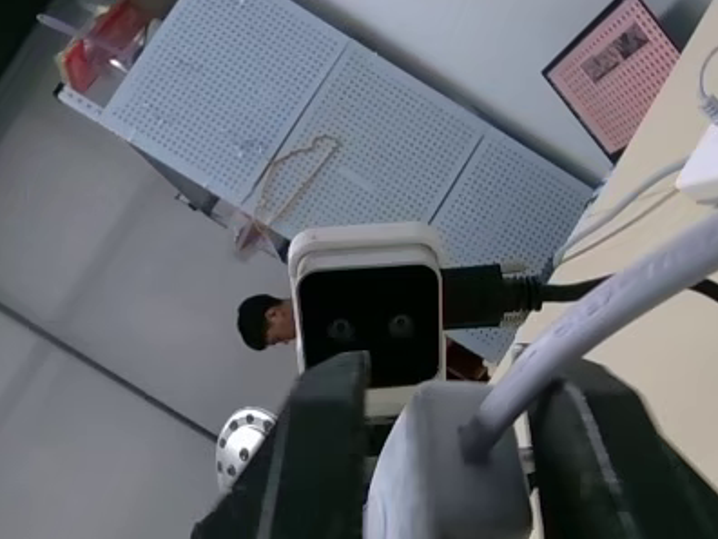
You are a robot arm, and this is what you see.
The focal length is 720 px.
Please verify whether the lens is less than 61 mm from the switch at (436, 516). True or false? false
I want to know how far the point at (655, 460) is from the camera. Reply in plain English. In camera coordinates, the point at (655, 460) has a depth of 67 mm.
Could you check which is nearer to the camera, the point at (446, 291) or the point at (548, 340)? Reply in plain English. Of the point at (446, 291) and the point at (548, 340), the lower depth value goes to the point at (548, 340).
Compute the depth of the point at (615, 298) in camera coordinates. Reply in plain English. In this image, the depth of the point at (615, 298) is roughly 70 mm.
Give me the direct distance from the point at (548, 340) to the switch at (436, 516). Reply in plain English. The real-world distance between the point at (548, 340) and the switch at (436, 516) is approximately 26 mm.
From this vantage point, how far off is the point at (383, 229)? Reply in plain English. The distance between the camera and the point at (383, 229) comes out to 225 mm.
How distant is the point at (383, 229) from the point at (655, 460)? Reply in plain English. As the crow flies, the point at (655, 460) to the point at (383, 229) is 163 mm.
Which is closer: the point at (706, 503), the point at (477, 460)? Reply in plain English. Of the point at (706, 503) and the point at (477, 460), nearest the camera position is the point at (706, 503).
